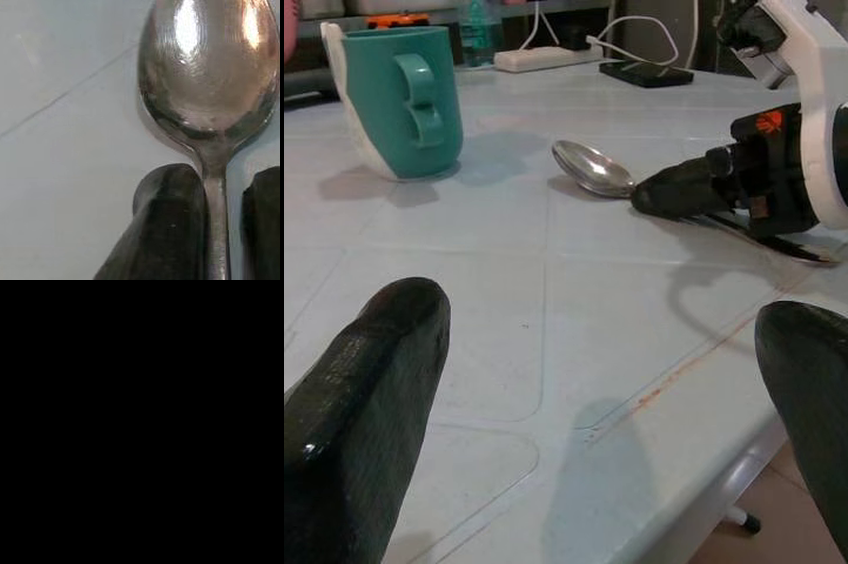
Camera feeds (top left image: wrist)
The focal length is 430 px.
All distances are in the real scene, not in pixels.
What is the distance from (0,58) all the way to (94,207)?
0.076 m

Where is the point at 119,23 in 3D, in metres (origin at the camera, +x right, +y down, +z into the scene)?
(-0.007, -0.041, 0.155)

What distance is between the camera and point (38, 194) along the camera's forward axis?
120 mm

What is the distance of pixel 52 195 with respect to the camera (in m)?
0.118

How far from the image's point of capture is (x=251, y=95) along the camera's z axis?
0.391ft

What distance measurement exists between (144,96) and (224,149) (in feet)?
0.093

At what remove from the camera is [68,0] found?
0.567ft

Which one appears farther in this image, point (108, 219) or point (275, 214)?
point (108, 219)

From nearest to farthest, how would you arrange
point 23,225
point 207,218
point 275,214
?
1. point 275,214
2. point 207,218
3. point 23,225

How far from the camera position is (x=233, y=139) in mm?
118

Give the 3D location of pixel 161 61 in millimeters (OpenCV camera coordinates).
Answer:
(6, -22, 123)

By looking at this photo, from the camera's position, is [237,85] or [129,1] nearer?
[237,85]

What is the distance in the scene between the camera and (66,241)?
0.357 ft

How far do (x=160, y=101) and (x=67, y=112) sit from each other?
2.9 cm

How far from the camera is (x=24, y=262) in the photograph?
10.8 cm

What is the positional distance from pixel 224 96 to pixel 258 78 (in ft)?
0.036

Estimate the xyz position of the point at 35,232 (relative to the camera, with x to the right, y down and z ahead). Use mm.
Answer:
(-26, 24, 113)

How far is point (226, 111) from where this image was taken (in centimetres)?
11.9

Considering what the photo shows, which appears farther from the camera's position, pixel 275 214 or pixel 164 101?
pixel 164 101

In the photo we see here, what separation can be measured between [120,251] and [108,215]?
0.038 m

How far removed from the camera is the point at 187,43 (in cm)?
12.1

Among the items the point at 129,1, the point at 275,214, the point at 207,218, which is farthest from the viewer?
the point at 129,1
